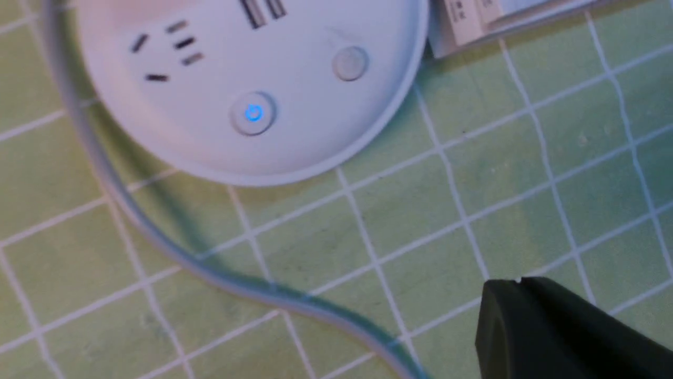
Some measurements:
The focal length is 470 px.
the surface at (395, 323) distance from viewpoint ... 0.244 metres.
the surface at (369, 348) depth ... 0.242 metres.
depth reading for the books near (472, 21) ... 0.198 metres.
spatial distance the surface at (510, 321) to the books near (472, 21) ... 0.143 metres.
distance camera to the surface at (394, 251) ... 0.238 metres.
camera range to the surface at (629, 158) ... 0.258 metres.
